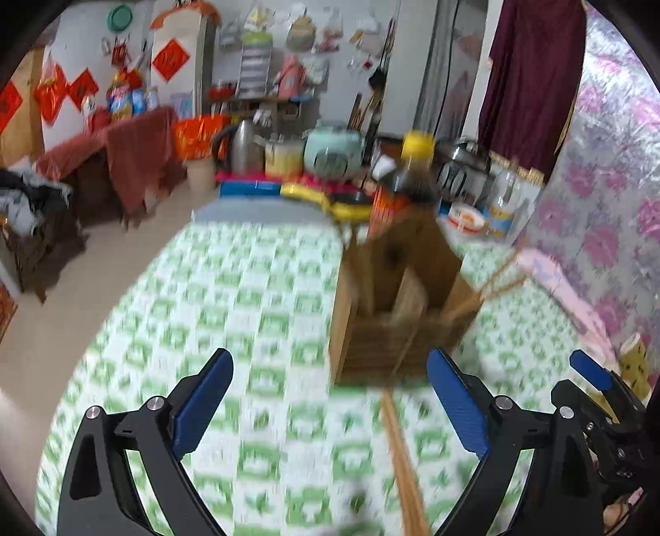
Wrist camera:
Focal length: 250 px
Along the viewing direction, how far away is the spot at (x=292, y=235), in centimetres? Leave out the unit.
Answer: 55.4
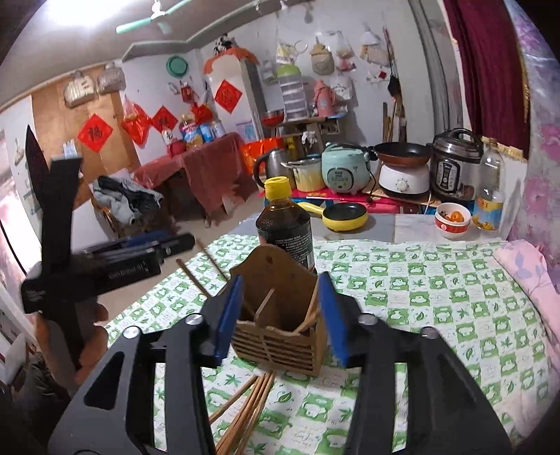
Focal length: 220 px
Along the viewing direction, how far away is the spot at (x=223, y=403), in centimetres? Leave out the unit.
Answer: 23.2
